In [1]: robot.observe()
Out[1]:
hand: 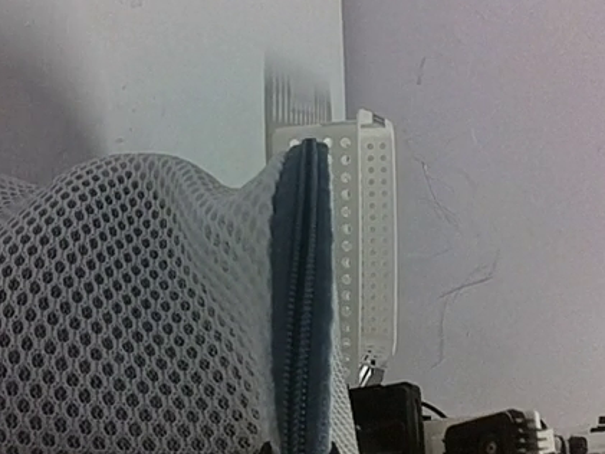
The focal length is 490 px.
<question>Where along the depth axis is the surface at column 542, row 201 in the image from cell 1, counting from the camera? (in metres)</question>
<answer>About 0.665 meters.</answer>
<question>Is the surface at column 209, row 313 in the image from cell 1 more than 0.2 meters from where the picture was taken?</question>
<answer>Nope.</answer>
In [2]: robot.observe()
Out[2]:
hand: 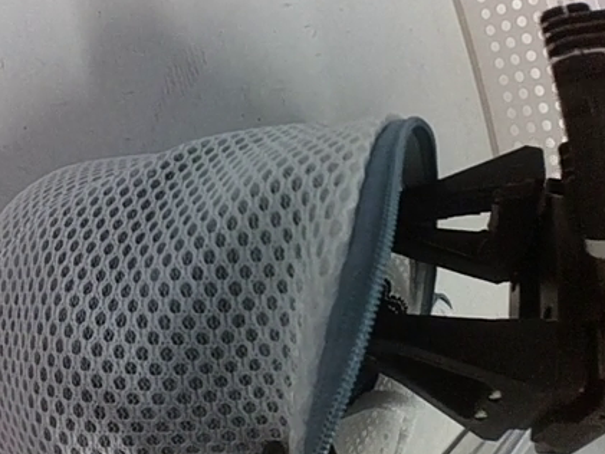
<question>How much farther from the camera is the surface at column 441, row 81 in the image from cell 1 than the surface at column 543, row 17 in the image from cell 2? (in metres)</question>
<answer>0.587 meters.</answer>
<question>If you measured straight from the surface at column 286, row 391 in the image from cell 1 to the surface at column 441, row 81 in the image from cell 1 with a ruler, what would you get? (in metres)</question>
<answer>About 0.683 meters.</answer>
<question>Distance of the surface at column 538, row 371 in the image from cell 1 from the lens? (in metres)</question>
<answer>About 0.709 meters.</answer>
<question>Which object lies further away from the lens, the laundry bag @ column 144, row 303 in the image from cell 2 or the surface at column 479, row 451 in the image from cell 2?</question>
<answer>The surface at column 479, row 451 in the image from cell 2.</answer>
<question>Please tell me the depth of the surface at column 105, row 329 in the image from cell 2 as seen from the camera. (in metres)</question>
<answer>About 0.105 meters.</answer>
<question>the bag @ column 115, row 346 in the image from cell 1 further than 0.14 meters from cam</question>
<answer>Nope.</answer>
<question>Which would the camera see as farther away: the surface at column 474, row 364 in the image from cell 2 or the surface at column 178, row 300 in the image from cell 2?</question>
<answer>The surface at column 474, row 364 in the image from cell 2.</answer>
